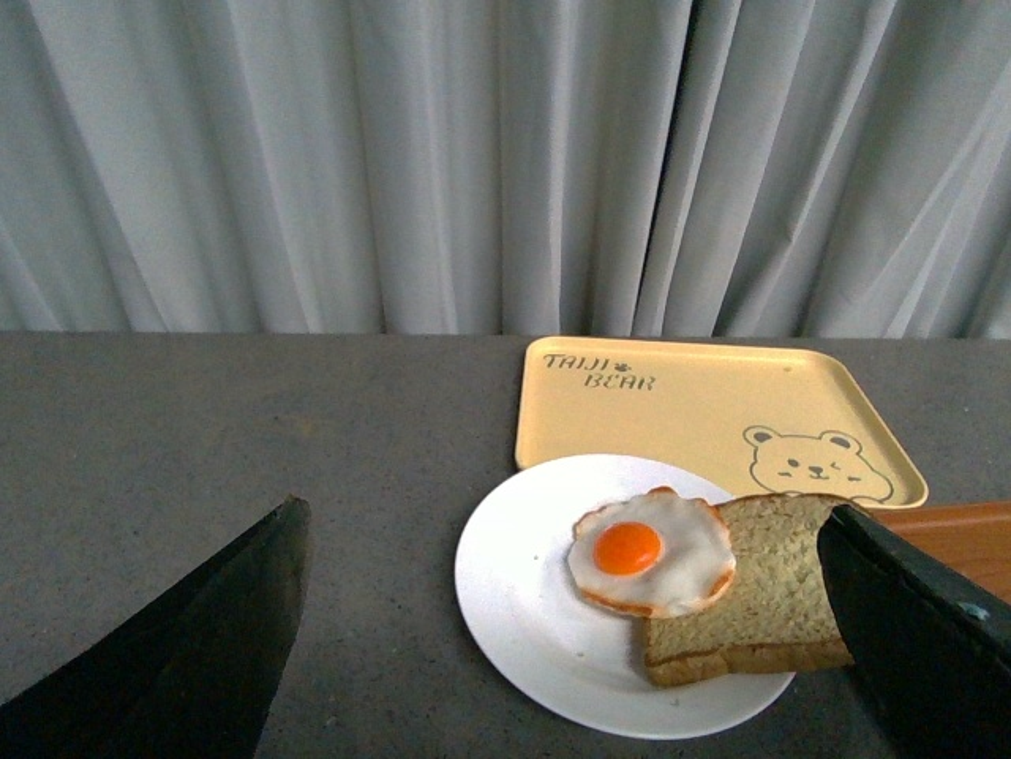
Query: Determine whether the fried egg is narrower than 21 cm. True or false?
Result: True.
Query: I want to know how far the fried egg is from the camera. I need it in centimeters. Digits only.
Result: 36.9
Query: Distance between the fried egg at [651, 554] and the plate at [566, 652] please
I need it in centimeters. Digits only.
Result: 7.4
